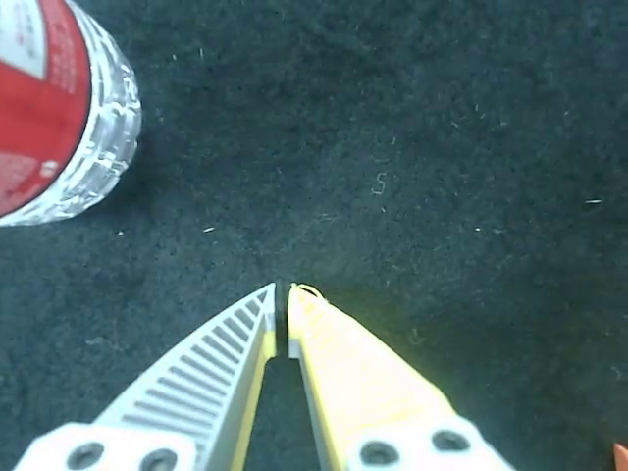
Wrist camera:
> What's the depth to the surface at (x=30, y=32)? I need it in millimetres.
Roughly 78 millimetres
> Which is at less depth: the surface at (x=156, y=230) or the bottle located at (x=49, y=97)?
The bottle located at (x=49, y=97)
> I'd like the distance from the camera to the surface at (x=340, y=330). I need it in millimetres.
Roughly 107 millimetres
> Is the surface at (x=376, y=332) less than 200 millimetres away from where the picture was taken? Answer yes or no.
Yes
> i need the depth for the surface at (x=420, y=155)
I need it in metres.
Roughly 0.132 metres
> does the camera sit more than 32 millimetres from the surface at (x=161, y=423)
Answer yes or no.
Yes
